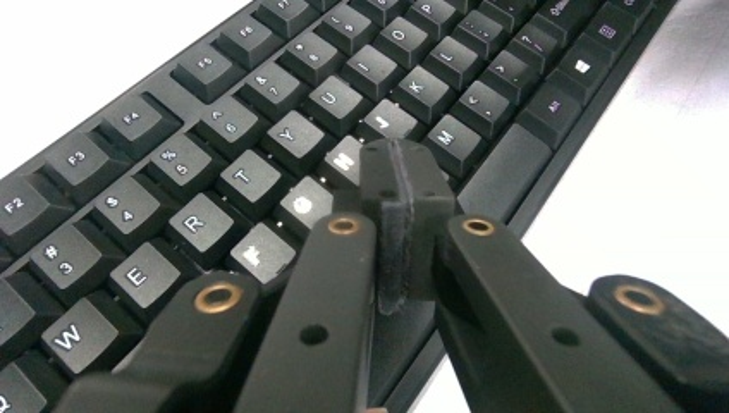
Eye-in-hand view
Q1. At what distance from the camera does point (x=674, y=269) appear (centimeters)? Just the number.
A1. 12.8

Q2. Can you tell how far point (x=637, y=217) is from the camera (centimeters)? Just the number.
A2. 13.5

Q3. Which one is closer up, point (x=71, y=360) or point (x=490, y=145)?
A3. point (x=71, y=360)

Q4. in the picture how much farther away point (x=528, y=24) is than point (x=547, y=191)
(in centimeters) Just the number.
A4. 2.0

Q5. Estimate, in the real 3D scene, the distance from point (x=128, y=195) to point (x=674, y=269). (in centimeters) Just the number.
A5. 17.7

